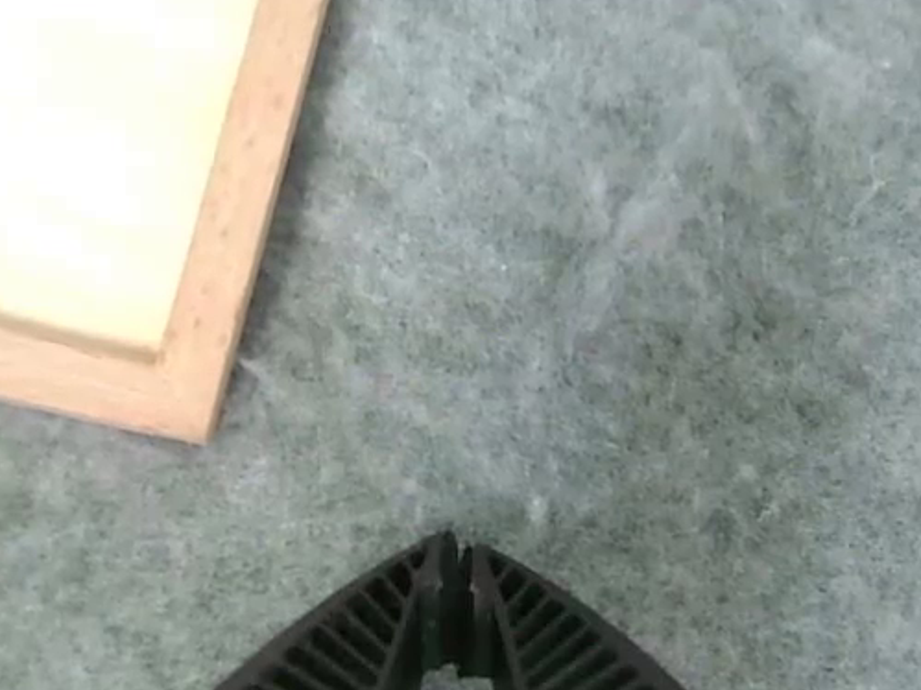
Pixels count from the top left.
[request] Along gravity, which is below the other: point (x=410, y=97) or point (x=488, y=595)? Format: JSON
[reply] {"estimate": "point (x=410, y=97)"}
